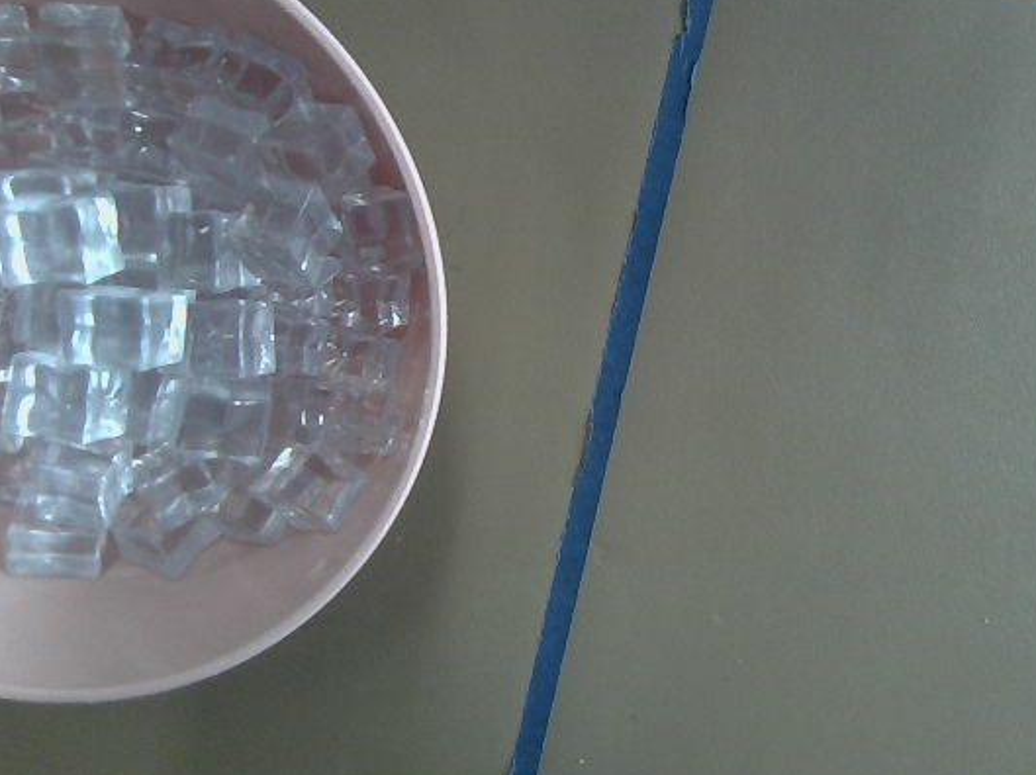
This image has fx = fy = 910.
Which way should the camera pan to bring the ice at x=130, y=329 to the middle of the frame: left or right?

left

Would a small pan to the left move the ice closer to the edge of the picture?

no

